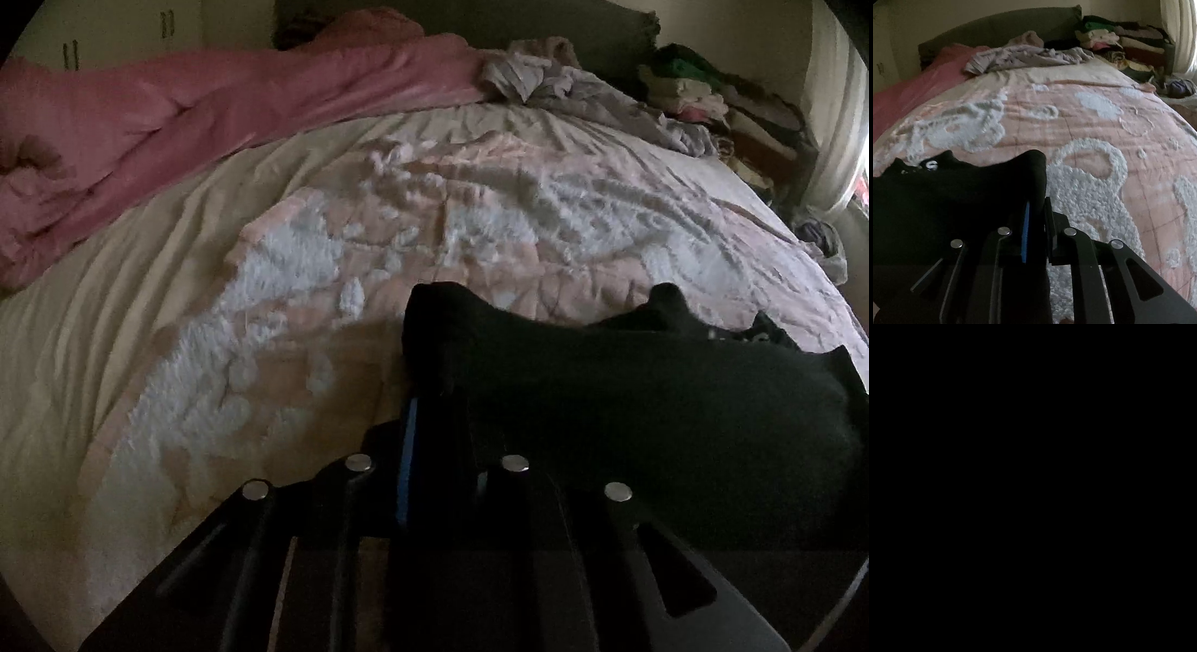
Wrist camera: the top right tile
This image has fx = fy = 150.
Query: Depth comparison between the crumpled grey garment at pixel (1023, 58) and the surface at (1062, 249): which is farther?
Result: The crumpled grey garment at pixel (1023, 58)
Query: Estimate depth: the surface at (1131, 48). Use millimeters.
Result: 904 millimeters
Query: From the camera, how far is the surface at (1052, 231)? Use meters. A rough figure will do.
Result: 0.08 meters
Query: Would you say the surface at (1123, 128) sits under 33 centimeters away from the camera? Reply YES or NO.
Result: YES
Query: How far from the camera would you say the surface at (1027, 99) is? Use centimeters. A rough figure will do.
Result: 34 centimeters
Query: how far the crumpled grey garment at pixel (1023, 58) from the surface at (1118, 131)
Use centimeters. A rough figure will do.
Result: 68 centimeters
